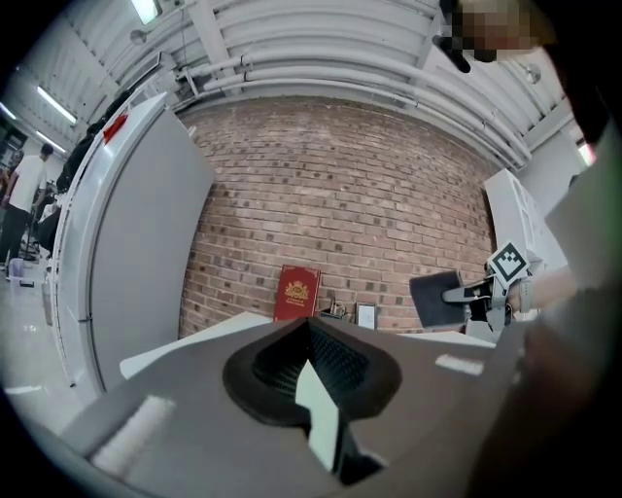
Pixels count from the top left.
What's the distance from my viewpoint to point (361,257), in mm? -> About 738 millimeters from the camera.
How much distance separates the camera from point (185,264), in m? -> Approximately 0.663 meters.
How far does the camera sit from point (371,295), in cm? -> Close to 69.9 centimeters.
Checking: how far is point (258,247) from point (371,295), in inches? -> Best guess: 25.5 inches.
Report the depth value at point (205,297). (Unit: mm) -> Looks like 708 millimeters.
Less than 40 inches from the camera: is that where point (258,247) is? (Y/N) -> Y.
